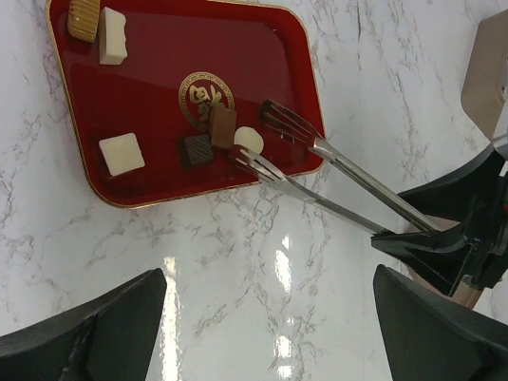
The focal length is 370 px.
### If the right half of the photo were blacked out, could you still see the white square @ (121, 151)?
Yes

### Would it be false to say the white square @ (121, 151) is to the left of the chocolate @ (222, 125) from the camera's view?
No

